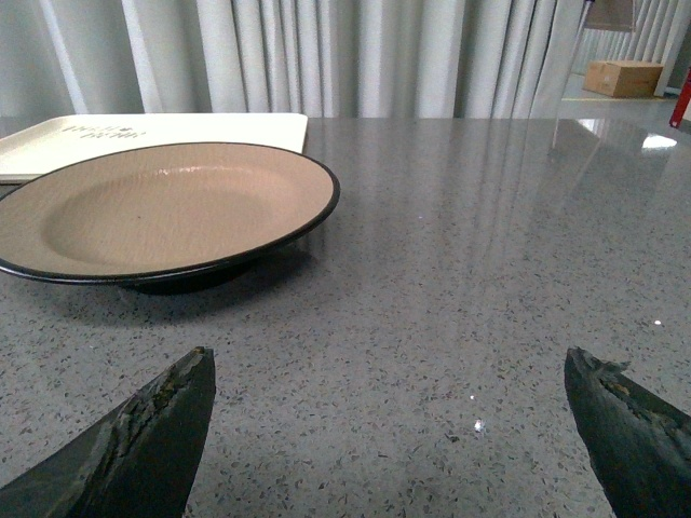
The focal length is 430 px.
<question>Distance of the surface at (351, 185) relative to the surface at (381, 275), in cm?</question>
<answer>around 17.8 centimeters</answer>
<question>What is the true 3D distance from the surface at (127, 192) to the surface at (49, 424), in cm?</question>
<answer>around 21.2 centimeters</answer>
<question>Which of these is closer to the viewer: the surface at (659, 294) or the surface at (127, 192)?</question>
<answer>the surface at (659, 294)</answer>
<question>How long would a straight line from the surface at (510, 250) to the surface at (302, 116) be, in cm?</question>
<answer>around 46.5 centimeters</answer>
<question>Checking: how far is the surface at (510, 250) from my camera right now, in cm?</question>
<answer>around 32.3 centimeters</answer>
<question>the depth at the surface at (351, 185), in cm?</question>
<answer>around 44.5 centimeters</answer>
